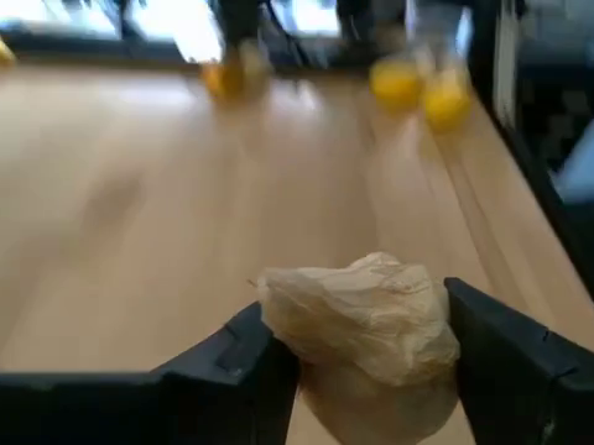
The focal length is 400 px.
I want to know how far pixel (x=556, y=370) is from the camera. Report lengths in metres.
0.06
Check: the white garlic bulb @ (x=361, y=324) nearer than 0.2m to camera?
Yes
distance camera pixel (x=576, y=312)
Report lengths in metres.
0.32
Which has the larger depth value, pixel (x=14, y=336) or pixel (x=125, y=130)?
pixel (x=125, y=130)
Length of the straight line joining pixel (x=14, y=336) and the white garlic bulb @ (x=361, y=324)? Report lengths in metres.
0.32
Which is nearer to us in this shot, pixel (x=167, y=205) or pixel (x=350, y=140)?
pixel (x=167, y=205)
Quick one: depth of pixel (x=447, y=298)? Report lengths in metres.
0.09
